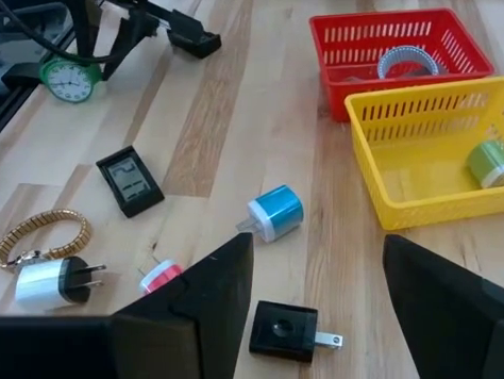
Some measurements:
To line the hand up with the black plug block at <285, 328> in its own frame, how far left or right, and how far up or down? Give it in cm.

The gripper should go 1.1cm to the left and 9.4cm down.

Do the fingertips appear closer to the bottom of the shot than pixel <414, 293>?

No.

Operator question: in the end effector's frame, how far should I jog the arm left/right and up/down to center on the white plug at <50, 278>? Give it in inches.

The in-plane displacement from the gripper axis to the white plug at <50, 278> amounts to 6.7in to the left and 3.2in down.

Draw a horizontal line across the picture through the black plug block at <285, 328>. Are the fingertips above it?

Yes.

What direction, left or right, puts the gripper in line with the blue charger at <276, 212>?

Going by the photo, left.

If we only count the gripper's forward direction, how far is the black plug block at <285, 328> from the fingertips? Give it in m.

0.068m forward.

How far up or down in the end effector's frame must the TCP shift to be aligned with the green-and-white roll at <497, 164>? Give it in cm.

Go 2.3cm down.

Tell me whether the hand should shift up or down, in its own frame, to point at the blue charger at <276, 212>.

To aim directly at the blue charger at <276, 212>, the end effector must shift, in its own frame, down.

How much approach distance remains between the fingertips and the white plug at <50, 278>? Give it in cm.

The white plug at <50, 278> is 9.8cm ahead.

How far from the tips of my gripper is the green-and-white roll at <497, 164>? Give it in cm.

About 23.3cm straight-line.

